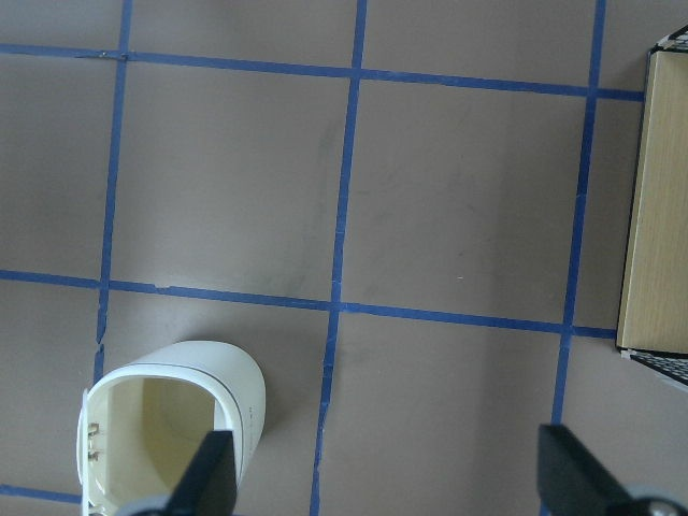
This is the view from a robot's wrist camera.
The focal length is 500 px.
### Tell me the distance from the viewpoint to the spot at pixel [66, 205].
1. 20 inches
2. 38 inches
1.

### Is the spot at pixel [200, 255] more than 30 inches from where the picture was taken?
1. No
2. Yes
1.

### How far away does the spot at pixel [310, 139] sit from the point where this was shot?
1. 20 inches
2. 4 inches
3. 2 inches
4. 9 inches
1.

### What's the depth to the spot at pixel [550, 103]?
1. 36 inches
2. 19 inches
2.

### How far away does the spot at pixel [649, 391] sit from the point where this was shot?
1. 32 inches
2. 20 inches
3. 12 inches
2.

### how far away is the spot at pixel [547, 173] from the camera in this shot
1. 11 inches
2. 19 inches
2.

